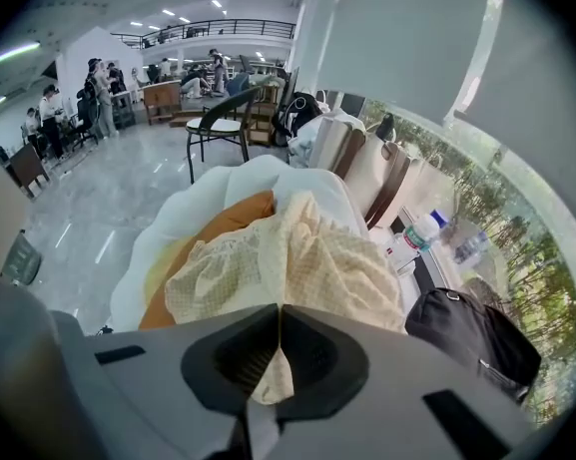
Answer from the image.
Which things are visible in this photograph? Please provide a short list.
Cloth garments, chairs, bottles, bags, people, windows, gripper
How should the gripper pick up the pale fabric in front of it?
Pinch a raised fold gently, then lift slowly
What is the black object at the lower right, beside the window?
A black bag
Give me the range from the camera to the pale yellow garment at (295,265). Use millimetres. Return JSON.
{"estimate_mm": 147}
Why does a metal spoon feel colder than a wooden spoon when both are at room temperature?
Metal conducts heat away from the hand faster than wood does.
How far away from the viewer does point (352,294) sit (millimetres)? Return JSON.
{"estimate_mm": 128}
